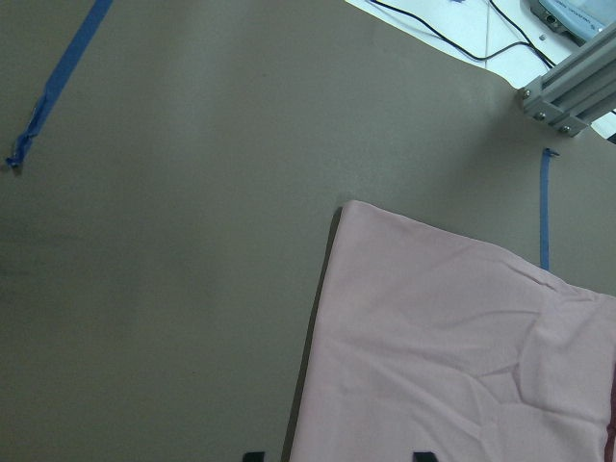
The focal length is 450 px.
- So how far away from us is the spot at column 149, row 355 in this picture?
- Roughly 0.251 metres
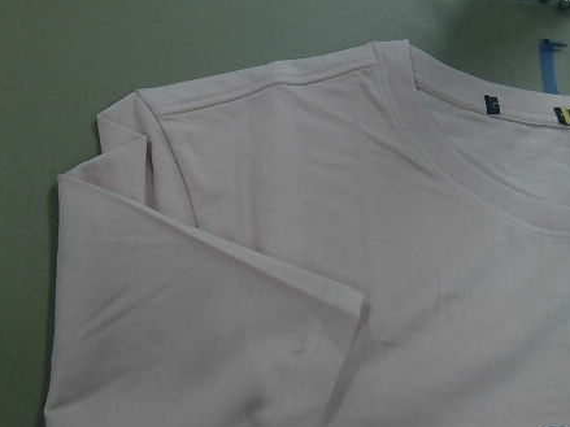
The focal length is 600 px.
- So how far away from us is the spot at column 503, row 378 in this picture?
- Roughly 0.270 metres
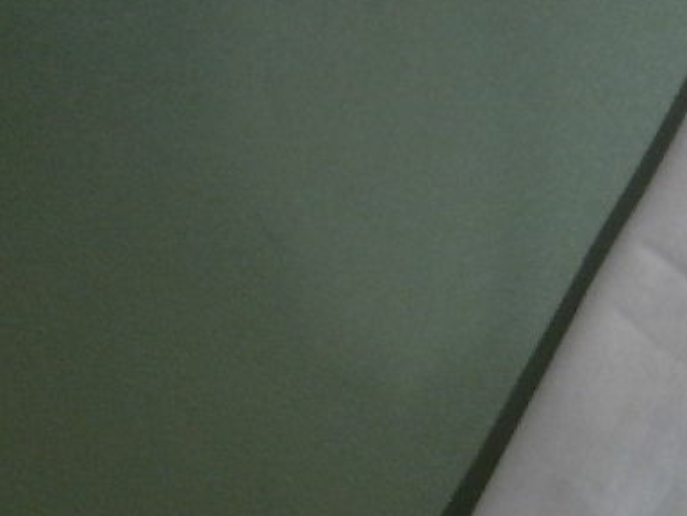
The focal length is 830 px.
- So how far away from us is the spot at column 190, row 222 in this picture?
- Roughly 0.163 metres
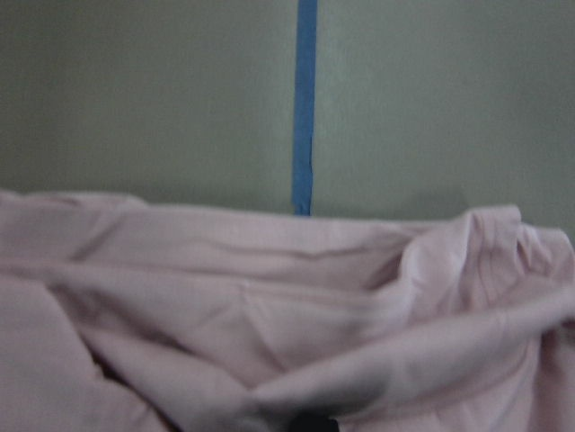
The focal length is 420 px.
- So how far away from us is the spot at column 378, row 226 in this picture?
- Roughly 0.193 metres
